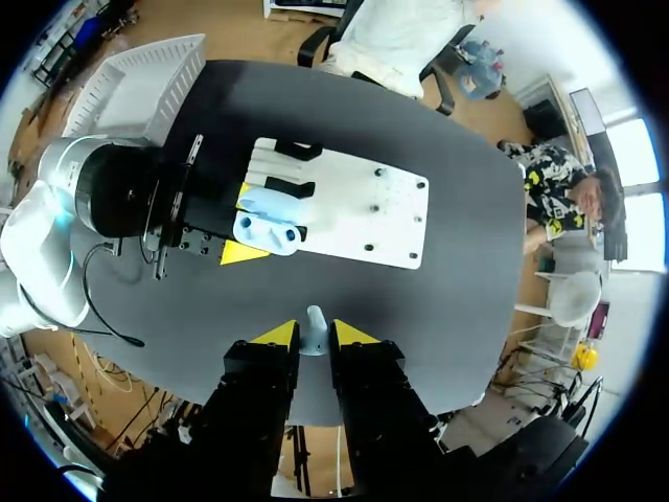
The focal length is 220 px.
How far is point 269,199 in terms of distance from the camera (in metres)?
0.144

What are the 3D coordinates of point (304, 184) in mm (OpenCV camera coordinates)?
(-24, -80, 289)

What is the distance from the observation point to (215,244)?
156 mm

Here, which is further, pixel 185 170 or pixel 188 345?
pixel 188 345

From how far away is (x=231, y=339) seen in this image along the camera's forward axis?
11.89 inches

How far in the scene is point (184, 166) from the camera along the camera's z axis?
146mm

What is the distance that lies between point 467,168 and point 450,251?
18.6cm

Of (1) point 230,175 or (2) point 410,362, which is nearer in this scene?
(1) point 230,175

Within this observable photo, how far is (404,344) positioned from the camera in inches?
13.49

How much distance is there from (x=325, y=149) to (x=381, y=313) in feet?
0.910

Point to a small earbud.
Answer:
(315,321)

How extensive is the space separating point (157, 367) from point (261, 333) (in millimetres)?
237

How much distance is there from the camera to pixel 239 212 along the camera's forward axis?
0.150m

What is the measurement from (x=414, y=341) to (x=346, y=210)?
26.0 centimetres

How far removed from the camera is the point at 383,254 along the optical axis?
331 mm

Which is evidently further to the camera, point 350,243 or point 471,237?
point 471,237

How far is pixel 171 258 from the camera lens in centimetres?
29.0

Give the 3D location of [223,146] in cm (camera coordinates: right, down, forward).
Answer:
(-15.9, -15.6, 30.5)
